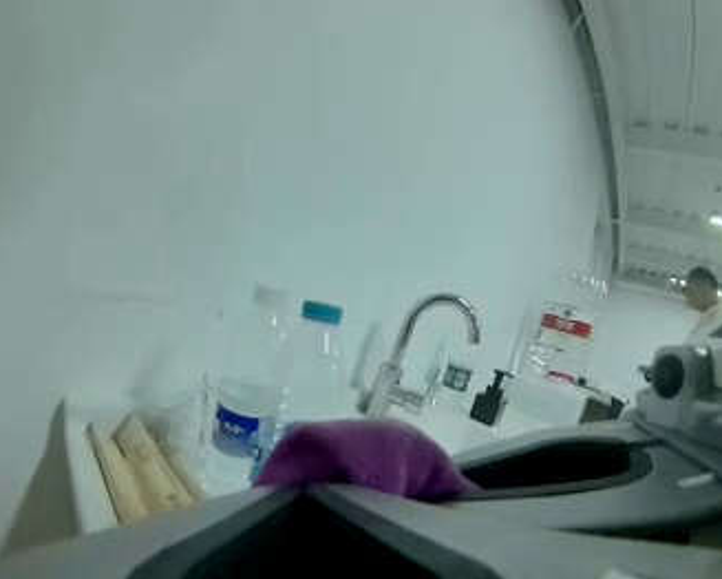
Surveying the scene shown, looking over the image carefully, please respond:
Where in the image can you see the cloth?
(358, 456)

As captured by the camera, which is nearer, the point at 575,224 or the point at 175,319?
the point at 175,319

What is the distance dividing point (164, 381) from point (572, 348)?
55.82 inches

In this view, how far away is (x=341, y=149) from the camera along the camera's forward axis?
0.50m

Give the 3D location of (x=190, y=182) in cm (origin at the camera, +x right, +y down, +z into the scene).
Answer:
(-19.1, -12.7, 34.4)

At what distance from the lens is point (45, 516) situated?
238 mm

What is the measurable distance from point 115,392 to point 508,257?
1140mm

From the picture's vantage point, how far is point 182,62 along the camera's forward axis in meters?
0.30

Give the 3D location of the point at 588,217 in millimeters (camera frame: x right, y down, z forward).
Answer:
(1645, -525, 2252)

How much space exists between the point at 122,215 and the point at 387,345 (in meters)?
0.53

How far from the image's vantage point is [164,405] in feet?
1.14

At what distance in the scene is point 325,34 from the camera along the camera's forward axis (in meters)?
0.44

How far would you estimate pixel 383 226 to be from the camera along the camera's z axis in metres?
0.60

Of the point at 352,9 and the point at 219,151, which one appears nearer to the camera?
the point at 219,151

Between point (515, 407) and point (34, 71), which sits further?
point (515, 407)

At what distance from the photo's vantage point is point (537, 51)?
110.5 centimetres

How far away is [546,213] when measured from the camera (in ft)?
4.50

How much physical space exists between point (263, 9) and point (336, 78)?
0.479 ft
